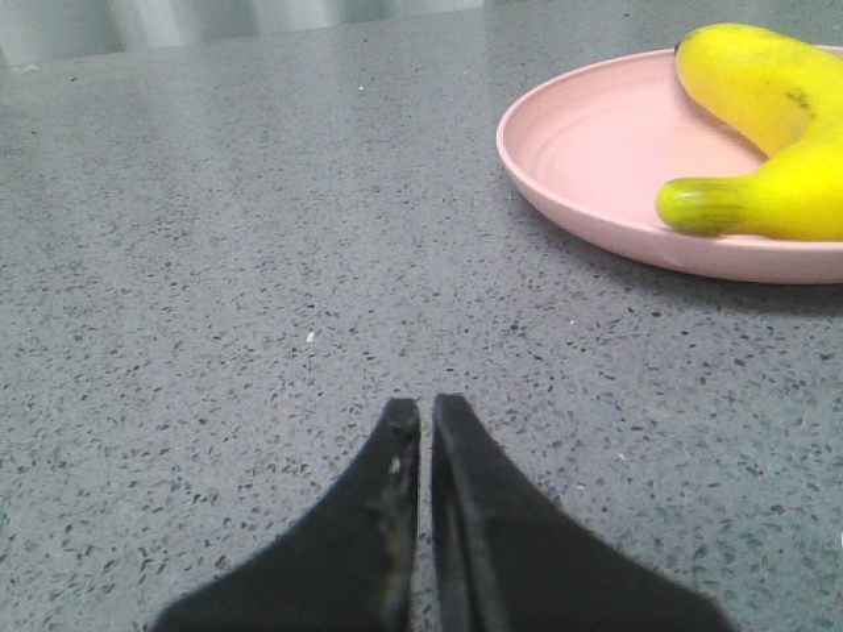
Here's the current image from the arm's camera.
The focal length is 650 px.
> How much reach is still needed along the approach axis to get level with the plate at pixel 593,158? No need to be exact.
21 cm
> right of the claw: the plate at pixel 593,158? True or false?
true
